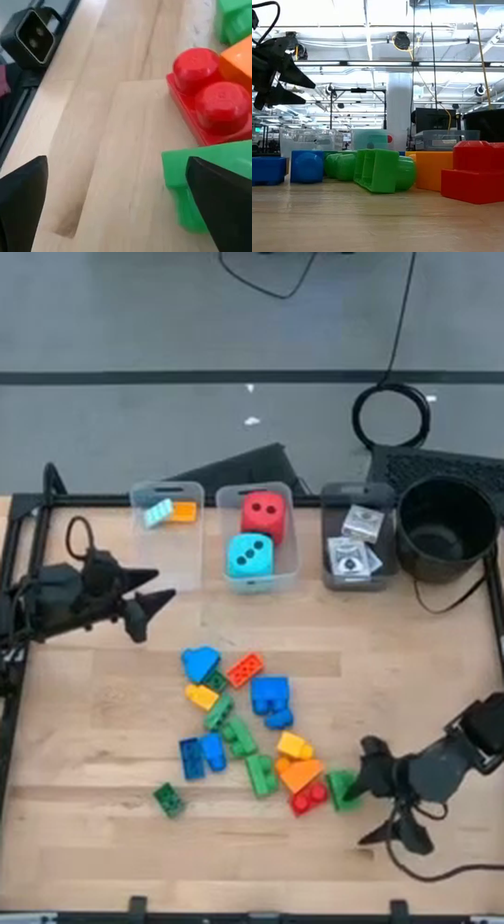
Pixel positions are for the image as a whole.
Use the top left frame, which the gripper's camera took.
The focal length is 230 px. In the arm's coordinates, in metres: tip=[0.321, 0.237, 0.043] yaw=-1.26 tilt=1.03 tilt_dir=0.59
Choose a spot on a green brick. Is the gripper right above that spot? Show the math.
Green brick: at (248, 158)
Going straight down, the gripper lands at: (143, 192)
Error right in the picture: about 0.057 m
Error up in the picture: about 0.001 m
Picture right, in the arm's axes = (cos(yaw), sin(yaw)) = (cos(-1.26), sin(-1.26)) = (0.306, -0.952)
Picture up, in the arm's axes = (-sin(yaw), cos(yaw)) = (0.952, 0.306)
Move = error right * picture right + error up * picture up = 0.057 * (0.306, -0.952) + 0.001 * (0.952, 0.306) = (0.018, -0.054) m
New position = tip + move = (0.321, 0.237) + (0.018, -0.054) = (0.339, 0.183) m
Length of the move = sqrt(0.018^2 + (-0.054)^2) = 0.057 m
Lined up (within 0.02 m)? 0.057 >= 0.02, so no
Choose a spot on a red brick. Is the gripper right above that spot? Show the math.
Red brick: at (213, 98)
Going straight down, the gripper lands at: (143, 192)
Error right in the picture: about 0.050 m
Error up in the picture: about 0.031 m
Picture right, in the arm's axes = (cos(yaw), sin(yaw)) = (cos(-1.26), sin(-1.26)) = (0.306, -0.952)
Picture up, in the arm's axes = (-sin(yaw), cos(yaw)) = (0.952, 0.306)
Move = error right * picture right + error up * picture up = 0.050 * (0.306, -0.952) + 0.031 * (0.952, 0.306) = (0.045, -0.038) m
New position = tip + move = (0.321, 0.237) + (0.045, -0.038) = (0.366, 0.199) m
Length of the move = sqrt(0.045^2 + (-0.038)^2) = 0.059 m
Lined up (within 0.02 m)? 0.059 >= 0.02, so no
